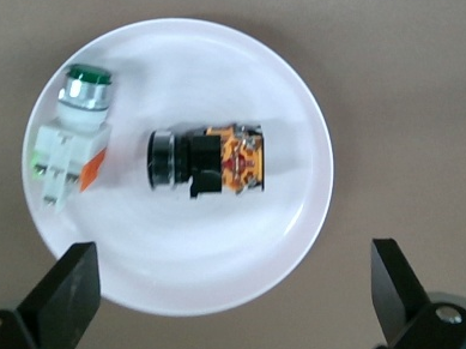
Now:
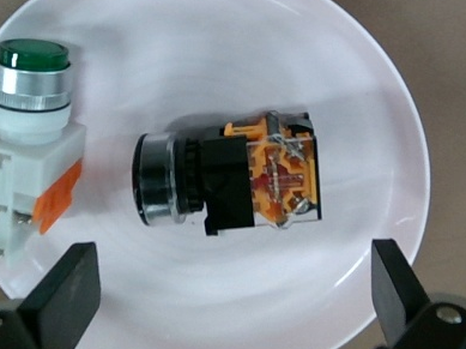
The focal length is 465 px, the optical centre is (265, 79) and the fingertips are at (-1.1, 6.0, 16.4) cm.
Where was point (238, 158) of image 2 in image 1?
[214, 147]
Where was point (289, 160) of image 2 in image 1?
[246, 150]
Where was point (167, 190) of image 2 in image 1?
[168, 166]
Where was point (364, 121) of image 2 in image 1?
[295, 132]
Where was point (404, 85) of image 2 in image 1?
[320, 112]
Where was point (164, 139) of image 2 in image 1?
[168, 135]
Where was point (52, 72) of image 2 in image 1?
[101, 86]
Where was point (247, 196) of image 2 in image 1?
[218, 173]
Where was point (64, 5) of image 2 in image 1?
[110, 45]
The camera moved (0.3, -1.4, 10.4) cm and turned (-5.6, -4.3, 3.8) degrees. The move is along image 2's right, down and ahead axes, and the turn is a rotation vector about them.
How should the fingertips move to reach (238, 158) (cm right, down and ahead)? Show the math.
Match in image 1: (214, 147)
Lens distortion: small
Without the rotation = (214, 147) rotated by (5.6, 4.3, -3.8) degrees = (252, 103)
Shift in y = 103 − 158 = -55 px
Pixels from centre = 103 − 79 = 24 px
Depth = (focal length × move down − pixels from centre × move ahead) / shift = (465 × (-1.4) − 24 × 10.4) / (-55) = (-651 − 249.6) / (-55) = -900.6 / (-55) = 16.4 cm
Right of the camera = (x − centre x) × depth / focal length = (238 − 265) × 16.4 / 465 = -1.0 cm
Down from the camera = (y − centre y) × depth / focal length = (158 − 79) × 16.4 / 465 = 2.8 cm
Offset = (right, down, depth) − fingertips = (-1.0, 2.8, 16.4) − (-1.1, 6.0, 16.4) = (0.1, -3.2, 0.0) cm
Between the fingers? no
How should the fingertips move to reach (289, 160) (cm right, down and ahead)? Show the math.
Match in image 1: (246, 150)
Lens distortion: small
Without the rotation = (246, 150) rotated by (5.6, 4.3, -3.8) degrees = (284, 104)
Shift in y = 104 − 160 = -56 px
Pixels from centre = 104 − 79 = 25 px
Depth = (focal length × move down − pixels from centre × move ahead) / shift = (465 × (-1.4) − 25 × 10.4) / (-56) = (-651 − 260) / (-56) = -911 / (-56) = 16.3 cm
Right of the camera = (x − centre x) × depth / focal length = (289 − 265) × 16.3 / 465 = 0.8 cm
Down from the camera = (y − centre y) × depth / focal length = (160 − 79) × 16.3 / 465 = 2.8 cm
Offset = (right, down, depth) − fingertips = (0.8, 2.8, 16.3) − (-1.1, 6.0, 16.4) = (1.9, -3.2, -0.1) cm
Between the fingers? no
